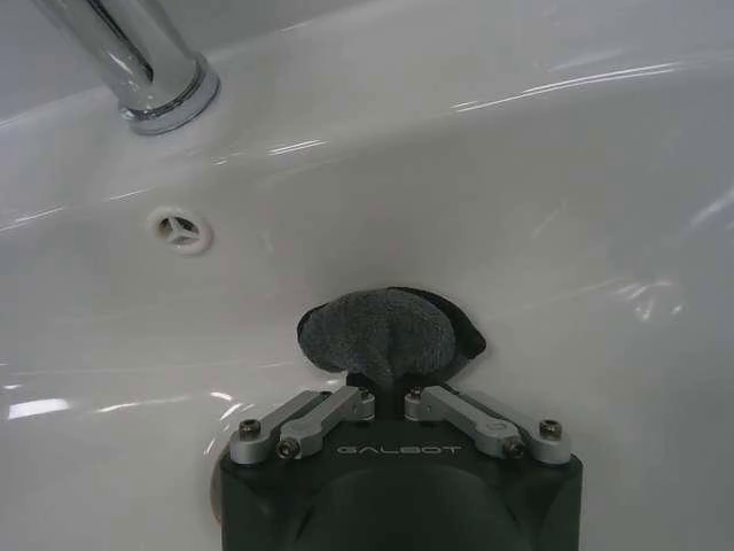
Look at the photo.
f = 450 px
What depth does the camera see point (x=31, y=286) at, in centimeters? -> 23.4 cm
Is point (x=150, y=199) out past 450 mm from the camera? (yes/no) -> no
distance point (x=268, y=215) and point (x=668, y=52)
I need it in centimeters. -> 16.5 cm
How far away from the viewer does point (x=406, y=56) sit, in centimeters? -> 19.8 cm
